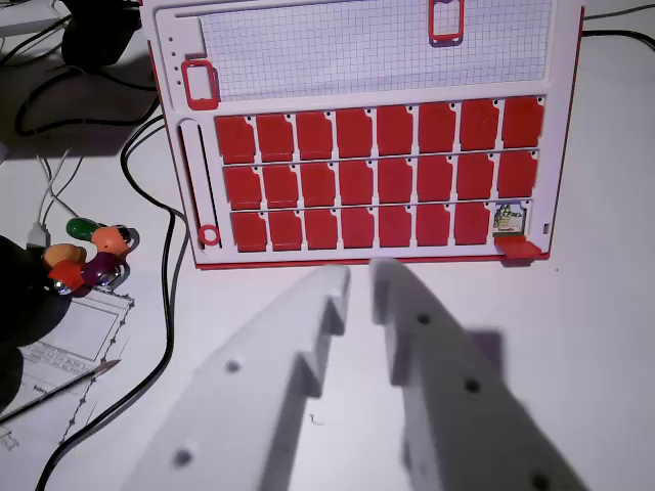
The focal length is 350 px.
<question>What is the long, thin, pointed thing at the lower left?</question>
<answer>A pencil or thin brush</answer>
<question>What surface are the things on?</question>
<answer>A white tabletop</answer>
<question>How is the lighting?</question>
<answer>The scene is brightly lit, with a slight purplish tint.</answer>
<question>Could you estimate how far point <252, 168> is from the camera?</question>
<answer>28.6 centimeters.</answer>
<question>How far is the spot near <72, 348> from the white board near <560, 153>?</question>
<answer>42.5 centimeters.</answer>
